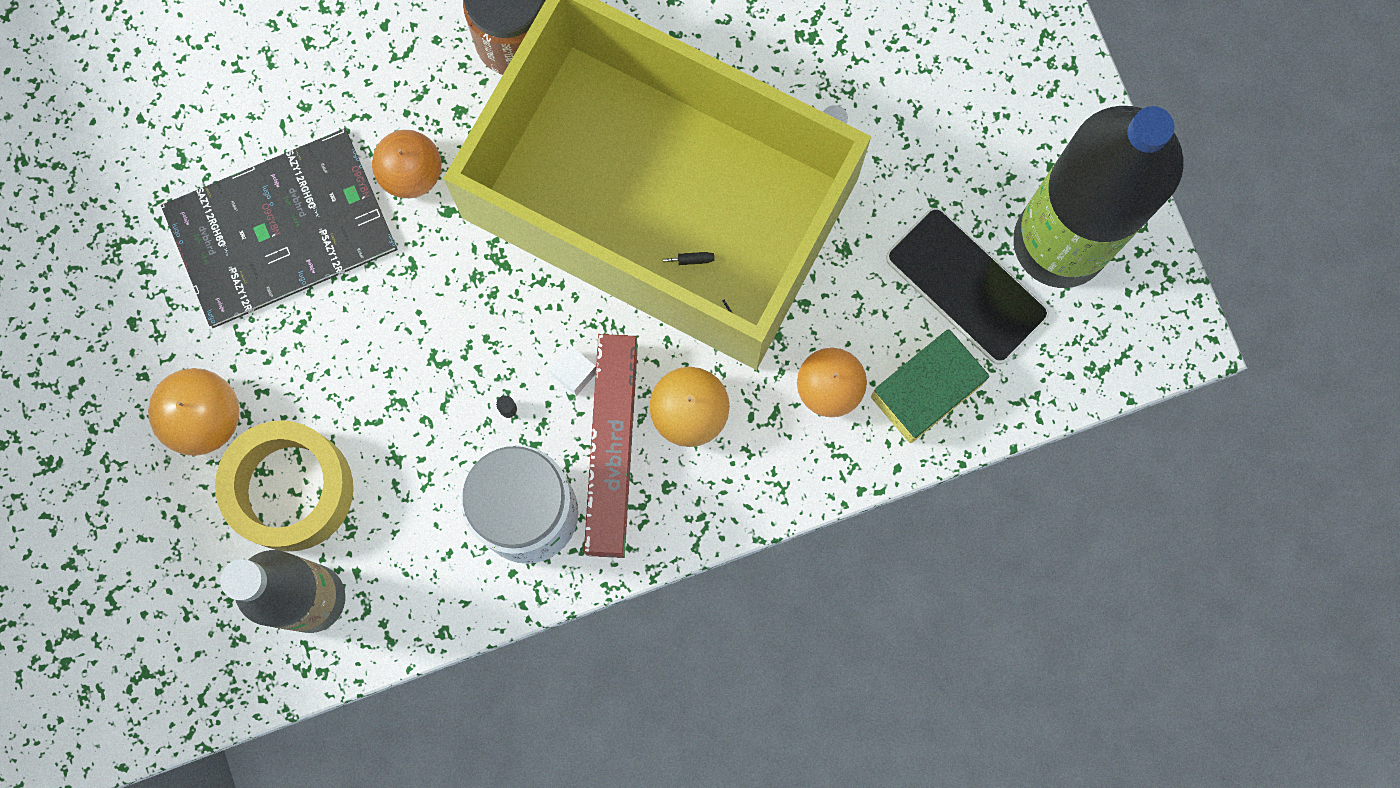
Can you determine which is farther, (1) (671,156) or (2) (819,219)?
(1) (671,156)

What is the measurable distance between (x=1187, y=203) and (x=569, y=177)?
1.232 metres

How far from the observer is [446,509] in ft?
4.865

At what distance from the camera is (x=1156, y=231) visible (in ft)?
5.020

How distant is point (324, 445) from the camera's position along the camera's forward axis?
4.738ft

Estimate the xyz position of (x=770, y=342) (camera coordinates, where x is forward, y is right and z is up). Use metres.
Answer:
(1.496, 0.062, 0.046)

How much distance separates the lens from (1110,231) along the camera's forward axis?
1337mm

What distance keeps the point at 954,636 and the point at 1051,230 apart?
41.23 inches

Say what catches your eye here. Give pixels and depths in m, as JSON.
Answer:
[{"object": "cube", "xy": [573, 370], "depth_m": 1.476}, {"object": "cap", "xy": [506, 406], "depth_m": 1.473}]

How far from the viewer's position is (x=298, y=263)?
1.511 m

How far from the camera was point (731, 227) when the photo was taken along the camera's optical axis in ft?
5.008

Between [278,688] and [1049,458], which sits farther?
[1049,458]

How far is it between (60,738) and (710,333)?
0.656 m

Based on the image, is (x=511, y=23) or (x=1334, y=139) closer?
(x=511, y=23)

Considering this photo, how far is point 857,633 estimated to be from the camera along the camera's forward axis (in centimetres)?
233.6

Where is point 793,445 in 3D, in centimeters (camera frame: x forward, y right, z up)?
(149.4, 8.3, -4.6)

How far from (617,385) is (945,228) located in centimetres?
33.0

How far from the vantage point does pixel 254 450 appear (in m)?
1.452
